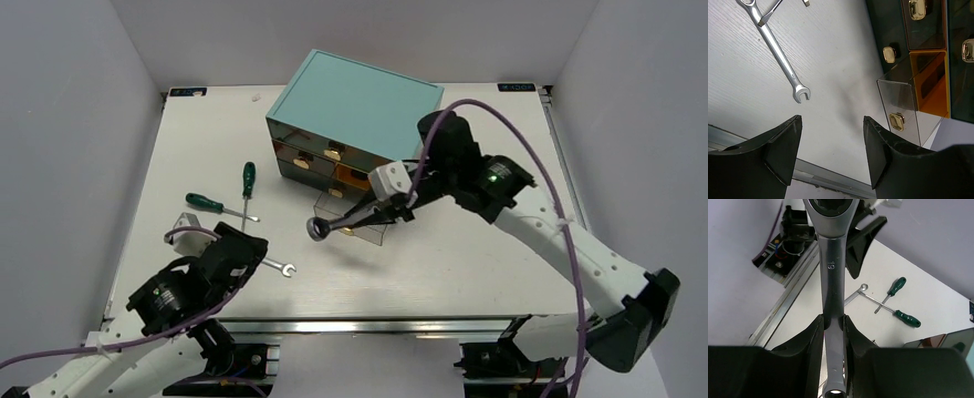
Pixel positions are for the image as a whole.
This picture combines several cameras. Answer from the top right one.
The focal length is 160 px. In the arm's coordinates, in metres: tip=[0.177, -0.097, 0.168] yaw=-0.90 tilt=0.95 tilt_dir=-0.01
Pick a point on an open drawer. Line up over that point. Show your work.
Open drawer: pixel (895, 100)
Where the gripper would land: (771, 96)
Error right in the image ≈ 0.171 m
Error up in the image ≈ -0.010 m
Image right, in the arm's axes = (cos(yaw), sin(yaw)) = (cos(-0.90), sin(-0.90)) = (0.622, -0.783)
Image up, in the arm's axes = (-sin(yaw), cos(yaw)) = (0.783, 0.622)
Move = error right × image right + error up × image up = 0.171 × (0.622, -0.783) + (-0.010) × (0.783, 0.622) = (0.099, -0.140) m
Goal = tip + move = (0.177, -0.097) + (0.099, -0.140) = (0.276, -0.237) m
Distance to move = √(0.099² + (-0.140)²) = 0.171 m
Lined up before the move (within 0.02 m)? 0.171 ≥ 0.02, so no
